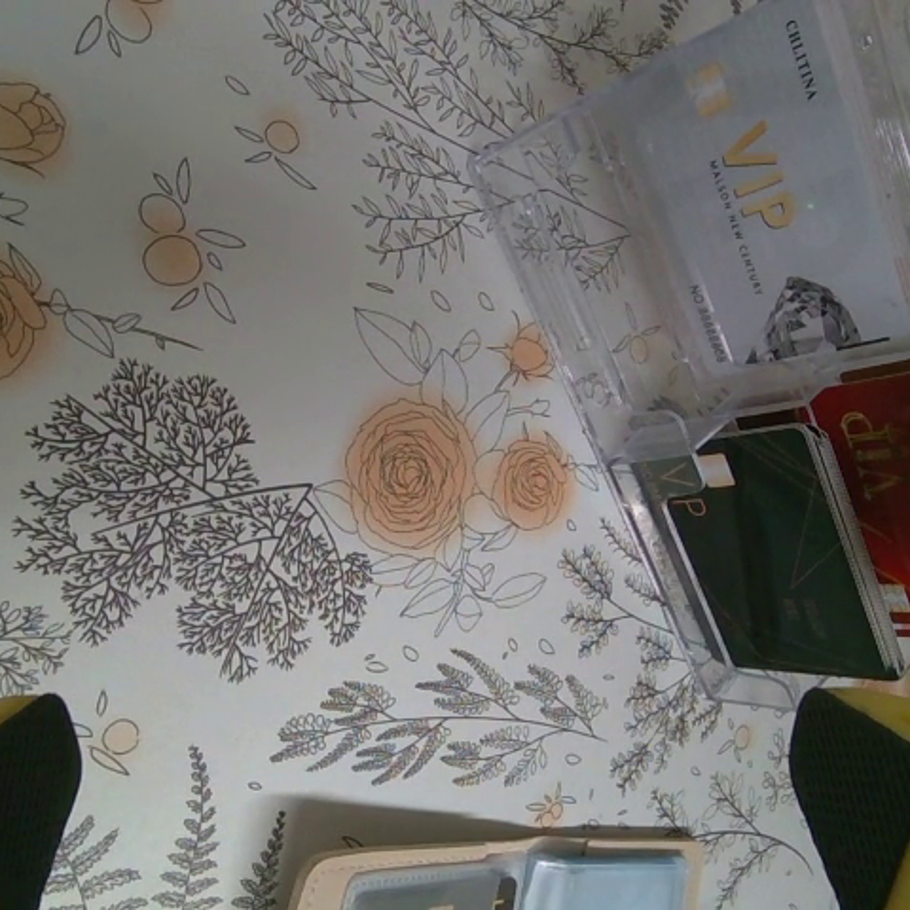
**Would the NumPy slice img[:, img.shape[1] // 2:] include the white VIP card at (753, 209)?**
Yes

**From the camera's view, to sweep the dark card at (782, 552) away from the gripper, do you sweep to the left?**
No

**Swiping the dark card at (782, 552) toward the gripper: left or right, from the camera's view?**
Left

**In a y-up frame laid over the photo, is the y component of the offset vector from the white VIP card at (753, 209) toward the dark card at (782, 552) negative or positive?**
Negative

